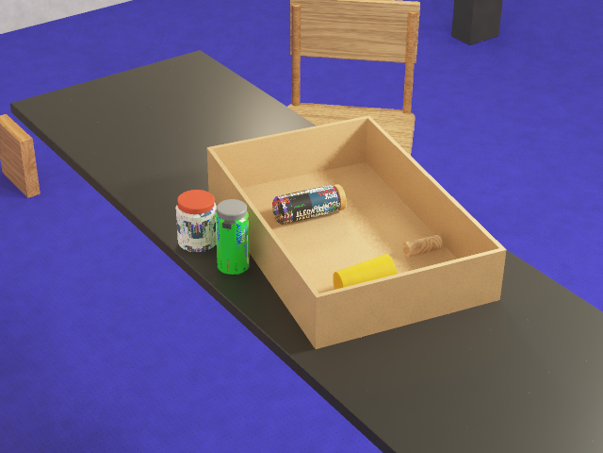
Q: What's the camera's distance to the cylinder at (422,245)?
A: 2.37 metres
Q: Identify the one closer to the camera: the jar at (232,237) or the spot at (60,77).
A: the jar at (232,237)
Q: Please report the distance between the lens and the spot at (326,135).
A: 2.63 metres
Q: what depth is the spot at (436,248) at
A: 2.39 metres
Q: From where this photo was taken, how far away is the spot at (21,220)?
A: 4.13 metres
